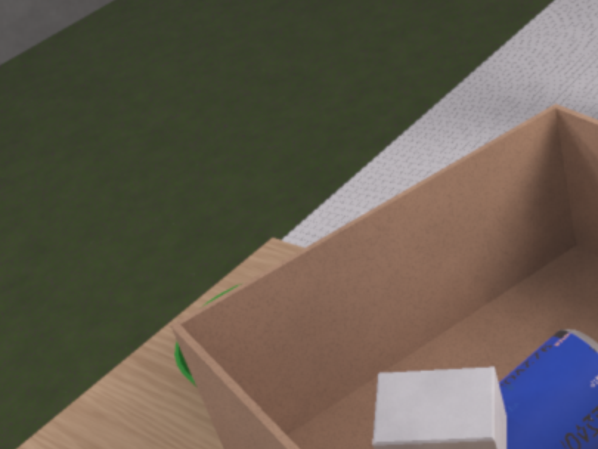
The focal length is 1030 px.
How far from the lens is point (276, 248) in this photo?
2.826 ft

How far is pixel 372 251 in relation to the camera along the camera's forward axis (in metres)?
0.65

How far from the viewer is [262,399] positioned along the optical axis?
65.0cm

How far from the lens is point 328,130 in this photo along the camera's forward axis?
2783 millimetres

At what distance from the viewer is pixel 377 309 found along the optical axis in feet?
2.20

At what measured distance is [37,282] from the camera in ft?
8.29

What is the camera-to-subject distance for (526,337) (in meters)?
0.68

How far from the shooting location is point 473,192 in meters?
0.68
